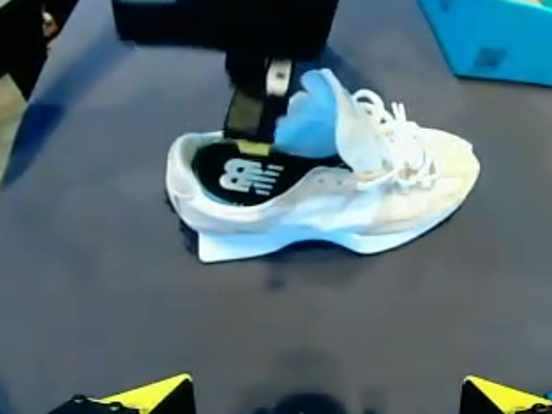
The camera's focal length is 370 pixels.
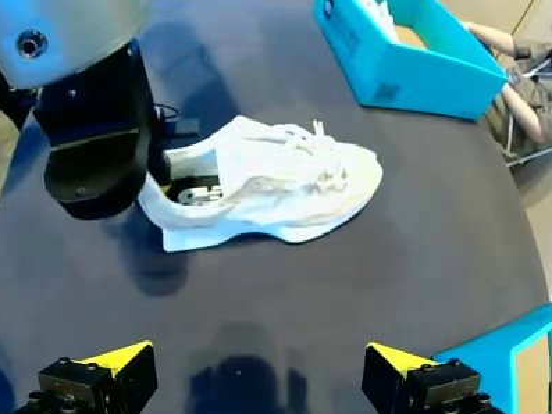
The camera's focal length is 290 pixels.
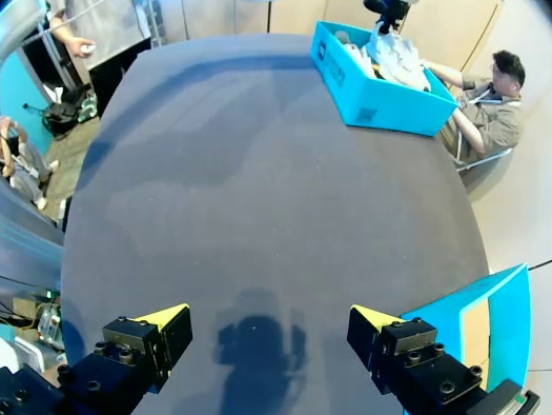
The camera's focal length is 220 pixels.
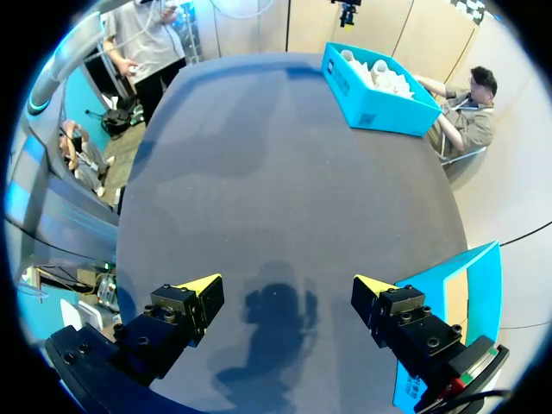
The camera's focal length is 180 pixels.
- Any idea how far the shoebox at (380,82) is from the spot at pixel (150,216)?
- Looks like 31.7 inches.
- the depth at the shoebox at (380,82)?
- About 18.0 inches.
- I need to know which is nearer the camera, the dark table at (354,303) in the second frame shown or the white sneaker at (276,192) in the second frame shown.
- Going with the white sneaker.
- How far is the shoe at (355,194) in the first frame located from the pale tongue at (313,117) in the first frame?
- Around 2.8 inches, point to point.
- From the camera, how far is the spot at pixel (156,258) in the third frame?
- Estimated at 12.5 inches.
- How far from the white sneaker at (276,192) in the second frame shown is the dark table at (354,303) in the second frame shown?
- Close to 6.5 inches.
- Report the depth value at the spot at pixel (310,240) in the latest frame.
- Around 13.3 inches.
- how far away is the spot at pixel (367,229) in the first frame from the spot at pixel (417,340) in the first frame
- About 4.4 inches apart.
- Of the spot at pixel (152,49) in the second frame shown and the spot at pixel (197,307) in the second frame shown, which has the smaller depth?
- The spot at pixel (197,307) in the second frame shown is closest.
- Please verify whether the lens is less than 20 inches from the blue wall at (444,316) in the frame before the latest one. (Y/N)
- Y
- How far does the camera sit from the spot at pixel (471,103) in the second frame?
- Roughly 18.6 inches.
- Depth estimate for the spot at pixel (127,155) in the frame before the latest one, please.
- It's about 15.7 inches away.
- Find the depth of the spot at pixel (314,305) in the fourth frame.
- Somewhere near 11.7 inches.
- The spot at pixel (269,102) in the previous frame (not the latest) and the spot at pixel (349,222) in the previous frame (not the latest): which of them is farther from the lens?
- My answer is the spot at pixel (269,102) in the previous frame (not the latest).
